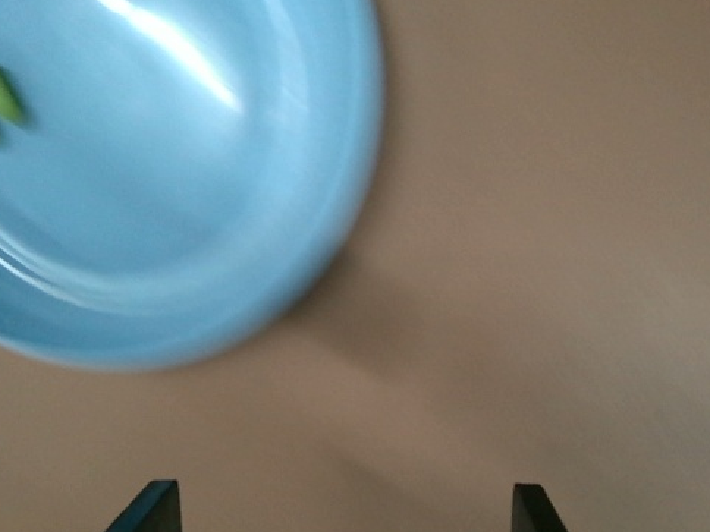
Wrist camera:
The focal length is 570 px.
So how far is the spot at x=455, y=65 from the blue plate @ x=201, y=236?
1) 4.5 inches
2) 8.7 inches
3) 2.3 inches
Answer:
1
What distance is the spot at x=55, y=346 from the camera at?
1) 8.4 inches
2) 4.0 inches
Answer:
1
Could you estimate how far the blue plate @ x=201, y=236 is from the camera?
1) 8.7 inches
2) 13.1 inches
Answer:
1
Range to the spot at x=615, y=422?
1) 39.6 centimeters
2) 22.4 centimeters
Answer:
2
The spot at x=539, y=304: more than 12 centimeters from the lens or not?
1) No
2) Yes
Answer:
2
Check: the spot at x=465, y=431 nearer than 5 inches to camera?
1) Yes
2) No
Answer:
2
